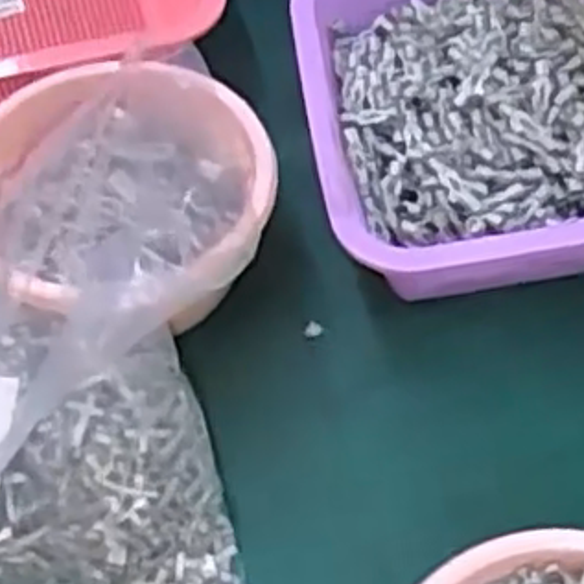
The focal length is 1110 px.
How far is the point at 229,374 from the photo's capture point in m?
0.57

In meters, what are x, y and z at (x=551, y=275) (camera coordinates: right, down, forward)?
(0.141, -0.009, 0.591)

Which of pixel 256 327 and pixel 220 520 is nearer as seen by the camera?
pixel 220 520

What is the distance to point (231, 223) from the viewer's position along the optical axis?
1.829 feet

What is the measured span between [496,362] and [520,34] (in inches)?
7.04

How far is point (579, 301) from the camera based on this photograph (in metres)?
0.58

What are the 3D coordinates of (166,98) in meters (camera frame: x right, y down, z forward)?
(-0.064, -0.099, 0.570)

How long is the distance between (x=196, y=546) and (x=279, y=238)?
0.18 meters

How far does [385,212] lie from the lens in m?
0.57

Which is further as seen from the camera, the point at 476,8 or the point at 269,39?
the point at 269,39

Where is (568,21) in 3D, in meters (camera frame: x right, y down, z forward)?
(0.152, -0.149, 0.589)

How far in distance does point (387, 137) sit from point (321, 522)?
198 mm

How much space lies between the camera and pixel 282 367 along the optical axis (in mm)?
576

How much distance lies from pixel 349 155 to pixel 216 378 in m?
0.13

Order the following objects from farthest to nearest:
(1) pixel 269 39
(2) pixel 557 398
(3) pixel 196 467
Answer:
(1) pixel 269 39 > (2) pixel 557 398 > (3) pixel 196 467

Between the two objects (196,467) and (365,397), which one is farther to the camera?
(365,397)

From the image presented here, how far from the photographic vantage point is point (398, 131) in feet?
1.90

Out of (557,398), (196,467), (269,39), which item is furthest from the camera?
(269,39)

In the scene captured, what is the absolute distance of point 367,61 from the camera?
60.5 centimetres

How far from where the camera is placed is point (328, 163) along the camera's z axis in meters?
0.55

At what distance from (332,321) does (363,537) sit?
0.374 feet

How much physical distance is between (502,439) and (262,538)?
4.93 inches

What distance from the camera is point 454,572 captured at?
42.7 centimetres
